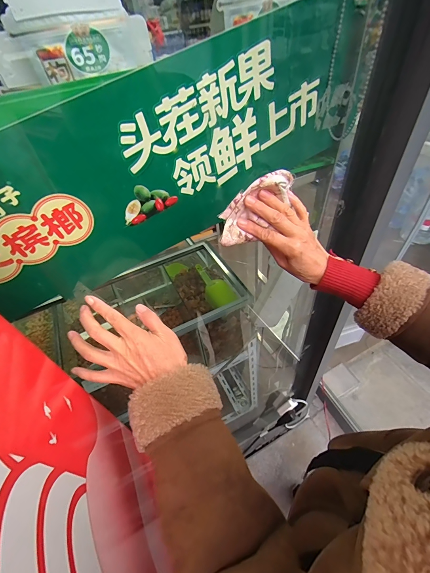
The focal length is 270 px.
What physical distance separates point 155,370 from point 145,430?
0.209 ft

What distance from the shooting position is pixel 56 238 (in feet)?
1.361

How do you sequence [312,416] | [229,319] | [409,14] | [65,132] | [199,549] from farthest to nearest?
1. [312,416]
2. [229,319]
3. [65,132]
4. [409,14]
5. [199,549]

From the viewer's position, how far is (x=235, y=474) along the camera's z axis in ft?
0.895

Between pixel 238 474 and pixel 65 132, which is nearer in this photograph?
pixel 238 474

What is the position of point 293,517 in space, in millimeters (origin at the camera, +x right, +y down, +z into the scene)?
(115, 339, 392)

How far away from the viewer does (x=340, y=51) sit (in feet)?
1.427

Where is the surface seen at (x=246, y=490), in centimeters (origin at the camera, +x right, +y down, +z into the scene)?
(3.2, 20.7, 27.1)

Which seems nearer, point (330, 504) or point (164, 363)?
point (164, 363)

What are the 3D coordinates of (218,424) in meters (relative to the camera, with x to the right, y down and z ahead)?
(0.004, 0.156, 0.302)

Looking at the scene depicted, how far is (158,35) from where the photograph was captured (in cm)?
207.2

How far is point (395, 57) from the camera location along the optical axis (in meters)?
0.357

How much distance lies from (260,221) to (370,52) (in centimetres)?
29.0

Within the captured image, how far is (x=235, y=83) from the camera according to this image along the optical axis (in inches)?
15.74

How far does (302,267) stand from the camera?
38.9 centimetres

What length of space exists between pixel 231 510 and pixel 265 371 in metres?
1.146

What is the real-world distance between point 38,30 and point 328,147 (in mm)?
503

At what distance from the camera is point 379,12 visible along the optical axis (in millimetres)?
357

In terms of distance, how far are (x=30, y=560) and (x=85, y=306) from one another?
0.244m

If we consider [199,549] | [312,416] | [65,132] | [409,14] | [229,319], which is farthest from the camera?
[312,416]

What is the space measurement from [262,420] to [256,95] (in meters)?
1.178

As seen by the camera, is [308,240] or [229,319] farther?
[229,319]

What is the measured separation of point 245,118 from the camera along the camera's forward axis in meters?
0.437
